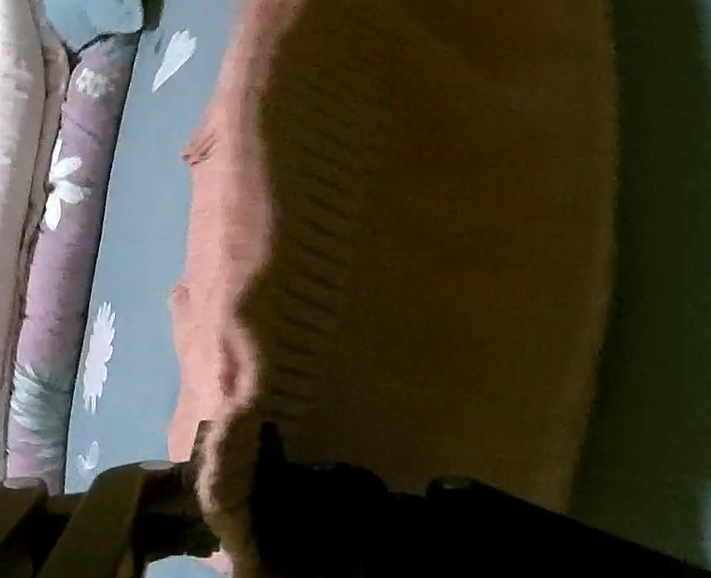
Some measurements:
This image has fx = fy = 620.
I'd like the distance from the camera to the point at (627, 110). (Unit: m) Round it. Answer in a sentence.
The point at (627, 110) is at a depth of 0.19 m.
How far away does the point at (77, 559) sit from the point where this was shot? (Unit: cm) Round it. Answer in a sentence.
From the viewpoint of this photo, the point at (77, 559) is 7 cm away.
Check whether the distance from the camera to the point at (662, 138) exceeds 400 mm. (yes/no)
No.
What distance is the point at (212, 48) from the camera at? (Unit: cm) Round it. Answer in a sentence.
The distance from the camera to the point at (212, 48) is 58 cm.
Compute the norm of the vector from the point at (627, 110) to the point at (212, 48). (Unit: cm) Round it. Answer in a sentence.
The distance from the point at (627, 110) to the point at (212, 48) is 49 cm.
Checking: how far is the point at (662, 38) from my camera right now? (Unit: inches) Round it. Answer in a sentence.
Seen from the camera, the point at (662, 38) lies at a depth of 7 in.
